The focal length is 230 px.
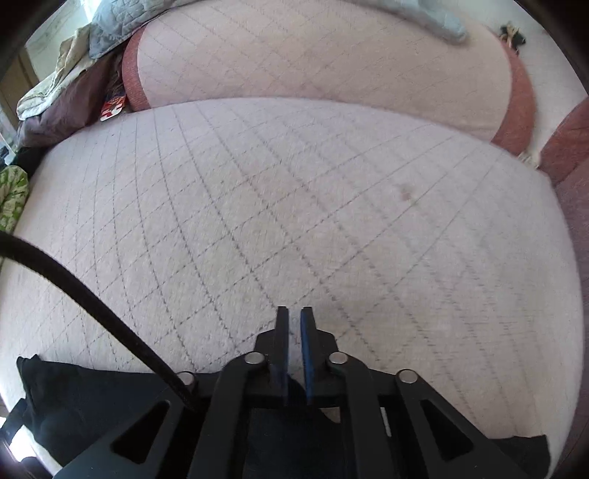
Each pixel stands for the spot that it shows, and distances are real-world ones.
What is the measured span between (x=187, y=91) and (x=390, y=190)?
0.37 m

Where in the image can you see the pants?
(85, 401)

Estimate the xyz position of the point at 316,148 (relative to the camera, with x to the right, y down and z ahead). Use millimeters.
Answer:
(24, -99, 197)

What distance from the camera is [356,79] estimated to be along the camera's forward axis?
9.53 inches

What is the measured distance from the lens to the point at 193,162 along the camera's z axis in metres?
0.20

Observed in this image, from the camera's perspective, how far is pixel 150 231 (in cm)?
16.8

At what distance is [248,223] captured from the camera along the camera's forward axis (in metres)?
0.16

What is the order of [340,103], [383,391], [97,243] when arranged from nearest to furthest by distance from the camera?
[383,391] < [97,243] < [340,103]

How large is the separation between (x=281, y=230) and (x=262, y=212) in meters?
0.02

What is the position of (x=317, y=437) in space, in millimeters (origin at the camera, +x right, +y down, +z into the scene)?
(14, 95, 88)

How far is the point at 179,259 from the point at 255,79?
0.970ft

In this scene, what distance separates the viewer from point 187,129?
233mm

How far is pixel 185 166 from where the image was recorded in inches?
7.84

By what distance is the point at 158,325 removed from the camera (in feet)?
0.44

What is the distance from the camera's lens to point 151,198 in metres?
0.18

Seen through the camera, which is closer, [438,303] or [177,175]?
[438,303]

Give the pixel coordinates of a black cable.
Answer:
(92, 299)

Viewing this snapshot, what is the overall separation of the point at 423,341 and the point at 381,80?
0.33m

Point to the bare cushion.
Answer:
(294,206)
